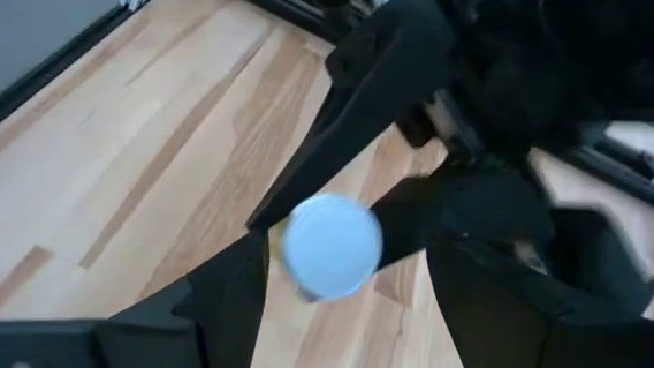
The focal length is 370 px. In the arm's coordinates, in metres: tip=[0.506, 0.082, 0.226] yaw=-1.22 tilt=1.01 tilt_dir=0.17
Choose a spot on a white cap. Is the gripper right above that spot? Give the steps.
White cap: at (333, 235)
Going straight down, the gripper lands at: (348, 243)
Error right in the image ≈ -0.008 m
Error up in the image ≈ -0.004 m
Image right, in the arm's axes = (cos(yaw), sin(yaw)) = (cos(-1.22), sin(-1.22)) = (0.344, -0.939)
Image up, in the arm's axes = (-sin(yaw), cos(yaw)) = (0.939, 0.344)
Move = error right * image right + error up * image up = -0.008 * (0.344, -0.939) + (-0.004) * (0.939, 0.344) = (-0.007, 0.006) m
Goal = tip + move = (0.506, 0.082) + (-0.007, 0.006) = (0.499, 0.088) m
Length of the move = sqrt((-0.007)^2 + 0.006^2) = 0.009 m
Lined up (within 0.02 m)? 0.009 < 0.02, so yes
